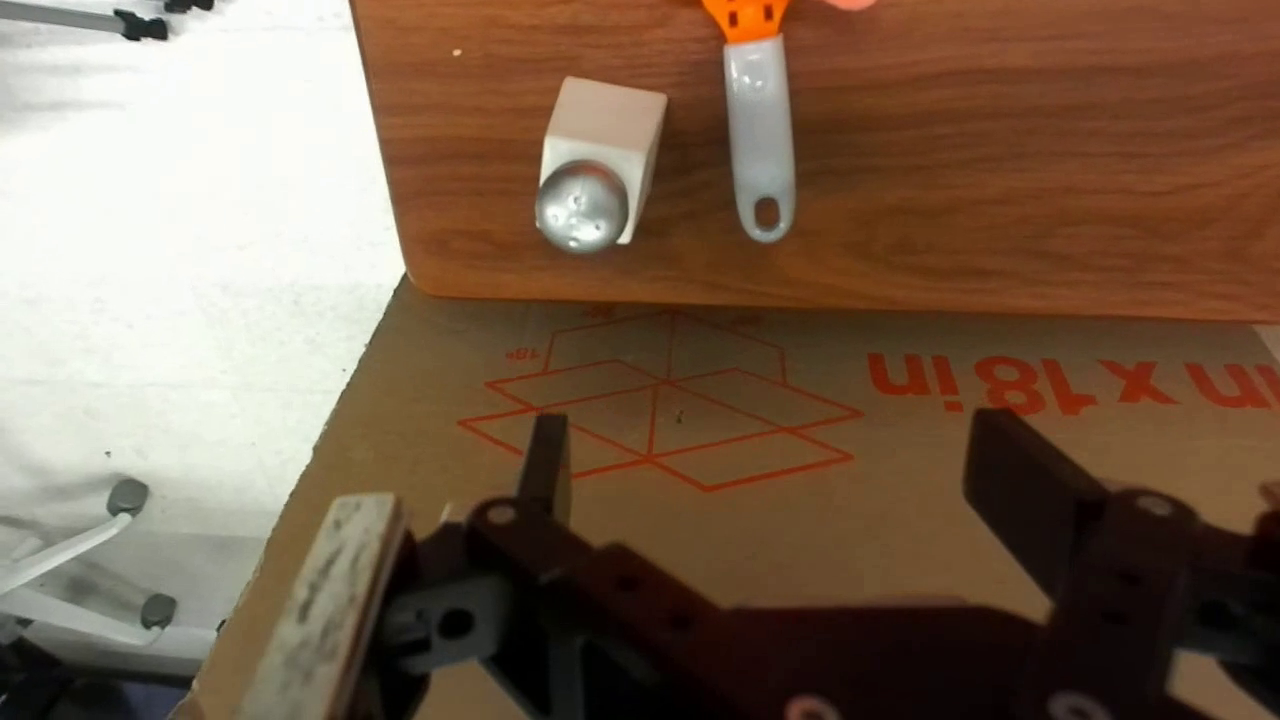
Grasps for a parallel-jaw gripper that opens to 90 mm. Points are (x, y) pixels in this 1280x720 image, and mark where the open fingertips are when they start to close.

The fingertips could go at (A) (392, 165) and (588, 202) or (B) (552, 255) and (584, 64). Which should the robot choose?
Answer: B

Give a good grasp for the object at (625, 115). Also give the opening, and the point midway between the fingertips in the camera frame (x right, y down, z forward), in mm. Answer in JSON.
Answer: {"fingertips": [[511, 124], [678, 220]], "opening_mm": 57, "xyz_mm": [-12, -56, 219]}

